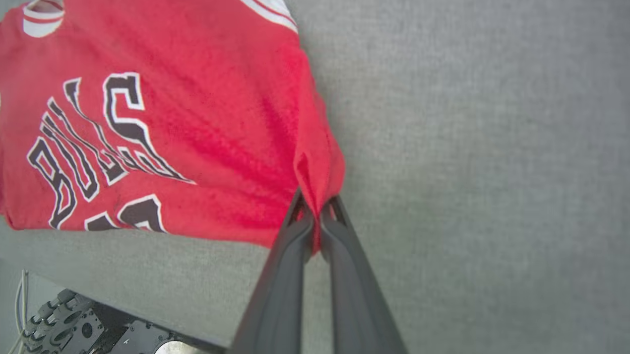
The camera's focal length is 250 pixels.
<question>At what distance from the camera does the spot at pixel 202,302 appear (centimeters)?</question>
<answer>~15.3 cm.</answer>
<question>Please report the distance between the lens and the spot at pixel 199,148. Give it in centimeters.</question>
<answer>~15.0 cm.</answer>
<question>dist the spot at pixel 202,302 to the spot at pixel 127,295 (centimeters)?</question>
<answer>~6.3 cm.</answer>
<question>Which is nearer in depth, the spot at pixel 127,295 or the spot at pixel 250,62?</question>
<answer>The spot at pixel 250,62.</answer>
<question>What's the range from the camera to the spot at pixel 427,97 (centimeters)?</question>
<answer>~13.6 cm.</answer>
